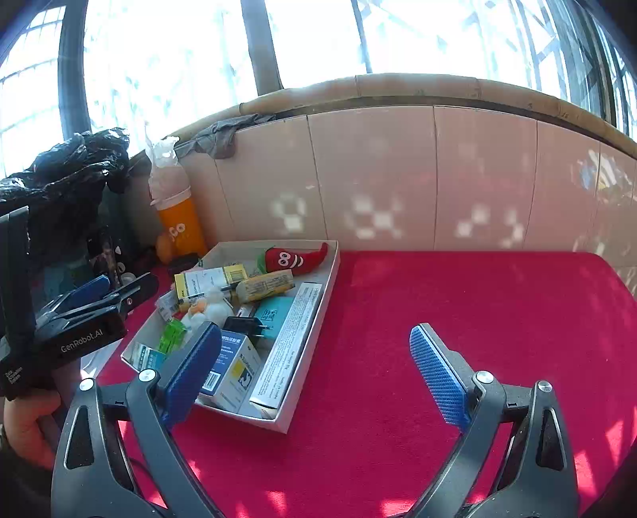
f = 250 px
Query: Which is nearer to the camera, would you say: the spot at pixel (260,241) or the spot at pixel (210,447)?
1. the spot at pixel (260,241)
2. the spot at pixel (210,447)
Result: 2.
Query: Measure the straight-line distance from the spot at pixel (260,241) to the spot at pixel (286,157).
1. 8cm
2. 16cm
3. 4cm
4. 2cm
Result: 2.
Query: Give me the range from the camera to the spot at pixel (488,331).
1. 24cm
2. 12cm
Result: 1.
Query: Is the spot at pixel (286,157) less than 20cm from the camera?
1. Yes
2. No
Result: 2.
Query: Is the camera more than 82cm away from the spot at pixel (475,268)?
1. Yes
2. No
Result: 2.
